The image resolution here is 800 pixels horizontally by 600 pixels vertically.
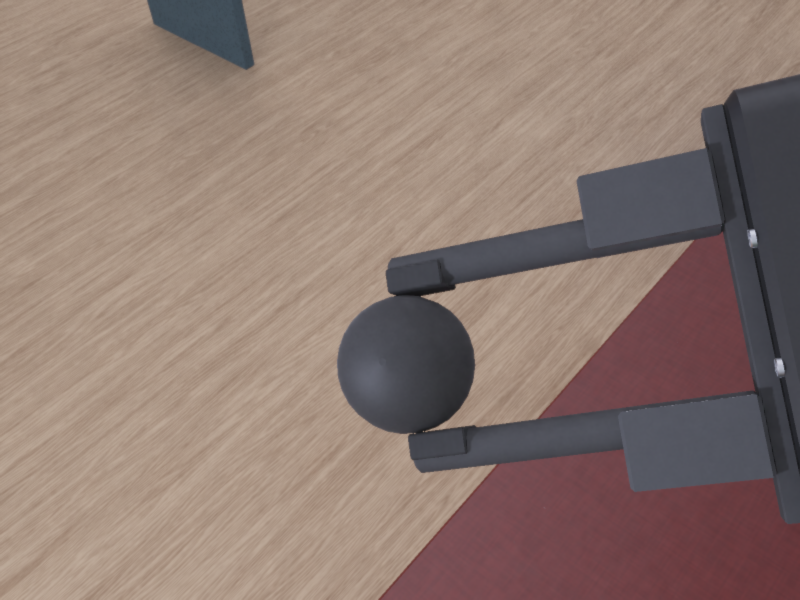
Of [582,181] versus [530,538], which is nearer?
[582,181]

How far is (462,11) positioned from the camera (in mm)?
2353

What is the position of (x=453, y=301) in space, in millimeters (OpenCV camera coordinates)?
(105, 3, 1582)

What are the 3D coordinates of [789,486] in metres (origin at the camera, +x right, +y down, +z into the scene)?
(0.100, 0.048, 0.207)

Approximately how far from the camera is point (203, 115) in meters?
2.05

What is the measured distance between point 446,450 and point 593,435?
4.2cm

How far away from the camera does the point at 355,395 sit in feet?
0.78

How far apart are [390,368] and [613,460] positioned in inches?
13.92

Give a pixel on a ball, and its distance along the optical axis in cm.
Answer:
[406,364], 22.8 cm

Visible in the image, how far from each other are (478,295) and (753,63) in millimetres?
1113

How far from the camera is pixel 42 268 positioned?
169.1cm

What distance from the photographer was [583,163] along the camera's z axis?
1.86m

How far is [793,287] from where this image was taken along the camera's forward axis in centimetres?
20.2

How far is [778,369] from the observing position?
0.20m

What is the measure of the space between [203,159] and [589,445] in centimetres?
181.7

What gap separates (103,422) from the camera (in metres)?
1.42

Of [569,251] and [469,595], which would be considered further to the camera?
[469,595]

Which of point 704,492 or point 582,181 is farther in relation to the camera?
point 704,492
